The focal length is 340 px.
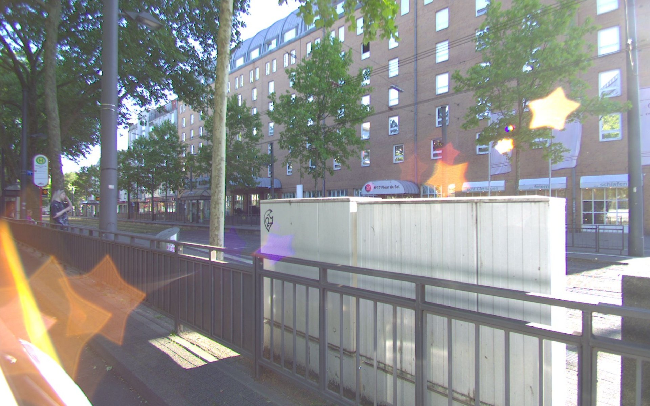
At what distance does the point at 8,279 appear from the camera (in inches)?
291

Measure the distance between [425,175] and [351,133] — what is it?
522 inches

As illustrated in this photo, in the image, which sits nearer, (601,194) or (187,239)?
(187,239)

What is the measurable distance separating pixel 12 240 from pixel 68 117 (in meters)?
9.16

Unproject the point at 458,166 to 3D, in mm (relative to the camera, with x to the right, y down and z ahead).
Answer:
(11593, -2863, 28352)

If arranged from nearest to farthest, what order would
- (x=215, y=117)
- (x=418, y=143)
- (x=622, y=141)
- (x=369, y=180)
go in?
(x=215, y=117) → (x=622, y=141) → (x=418, y=143) → (x=369, y=180)

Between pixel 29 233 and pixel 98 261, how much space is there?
7541mm

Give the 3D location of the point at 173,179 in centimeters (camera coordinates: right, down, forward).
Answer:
(-1618, -236, 3721)

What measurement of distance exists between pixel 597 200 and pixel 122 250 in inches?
1082

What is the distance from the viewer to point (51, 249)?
8.44 metres

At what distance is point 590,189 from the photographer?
2264 centimetres

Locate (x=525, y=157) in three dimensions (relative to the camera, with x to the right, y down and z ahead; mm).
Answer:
(15172, -3223, 24970)

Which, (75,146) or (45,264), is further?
(75,146)

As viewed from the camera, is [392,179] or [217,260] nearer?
[217,260]

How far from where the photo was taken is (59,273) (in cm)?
723

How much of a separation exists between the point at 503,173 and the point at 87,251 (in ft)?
72.9

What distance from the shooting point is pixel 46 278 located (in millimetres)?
6768

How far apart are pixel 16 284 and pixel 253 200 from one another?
1657 inches

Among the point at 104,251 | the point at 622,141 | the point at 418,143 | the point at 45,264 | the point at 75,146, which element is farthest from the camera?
the point at 75,146

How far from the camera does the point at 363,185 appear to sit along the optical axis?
35.0 meters

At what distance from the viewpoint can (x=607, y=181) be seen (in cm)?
2155

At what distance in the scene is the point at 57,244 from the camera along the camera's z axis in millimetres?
7840

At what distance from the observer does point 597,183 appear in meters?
21.9
